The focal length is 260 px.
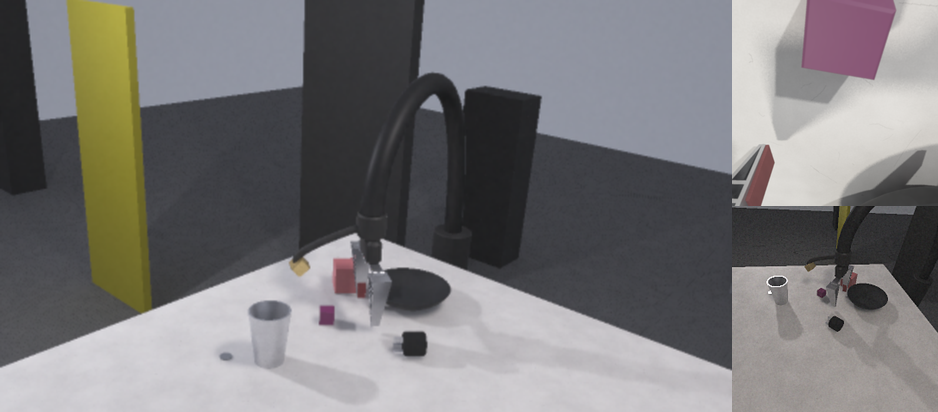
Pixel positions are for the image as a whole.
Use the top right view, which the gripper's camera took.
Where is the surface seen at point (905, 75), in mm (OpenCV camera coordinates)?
(33, -13, 121)

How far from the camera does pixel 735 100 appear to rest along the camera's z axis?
13.9cm

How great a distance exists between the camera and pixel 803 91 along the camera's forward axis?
132mm

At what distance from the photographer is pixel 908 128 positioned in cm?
14.5

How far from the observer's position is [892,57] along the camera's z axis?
0.378 ft

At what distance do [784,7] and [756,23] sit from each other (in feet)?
0.046

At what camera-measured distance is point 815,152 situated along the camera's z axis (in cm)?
16.4

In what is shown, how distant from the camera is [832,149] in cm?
16.1

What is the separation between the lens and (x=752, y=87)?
0.133 m

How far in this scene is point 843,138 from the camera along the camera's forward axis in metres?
0.154

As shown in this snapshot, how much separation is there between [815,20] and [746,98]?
7.4 centimetres

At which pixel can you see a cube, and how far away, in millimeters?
(846, 35), 82 millimeters

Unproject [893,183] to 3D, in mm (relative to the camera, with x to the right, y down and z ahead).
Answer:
(42, 58, 184)
